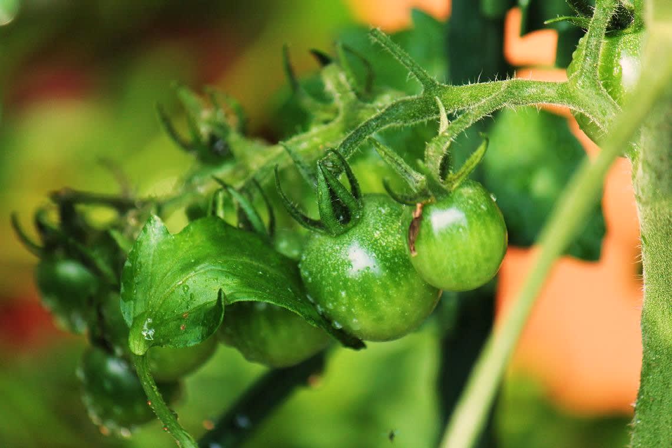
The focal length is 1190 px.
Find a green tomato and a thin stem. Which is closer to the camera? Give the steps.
Green tomato: at (367, 276), depth ≈ 20.3 cm
Thin stem: at (96, 199), depth ≈ 24.3 cm
Depths: 20.3 < 24.3
Closer: green tomato
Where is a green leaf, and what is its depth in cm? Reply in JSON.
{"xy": [204, 282], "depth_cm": 19.5}
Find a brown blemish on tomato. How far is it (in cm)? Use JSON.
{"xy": [414, 228], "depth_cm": 19.2}
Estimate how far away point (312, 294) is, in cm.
20.7
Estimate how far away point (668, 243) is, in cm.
18.7
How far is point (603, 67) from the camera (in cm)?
19.8
